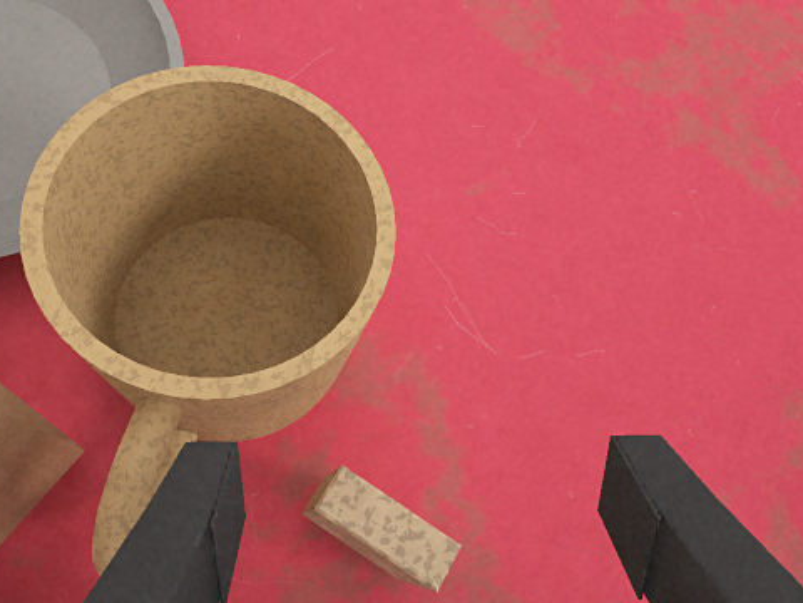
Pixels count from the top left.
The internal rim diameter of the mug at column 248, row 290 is 7.4 centimeters.
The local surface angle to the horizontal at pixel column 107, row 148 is 90 degrees.
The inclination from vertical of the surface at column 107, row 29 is 63 degrees.
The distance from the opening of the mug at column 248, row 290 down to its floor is 7.6 centimeters.
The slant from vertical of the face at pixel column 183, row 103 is 0 degrees.
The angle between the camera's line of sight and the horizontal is 68 degrees.
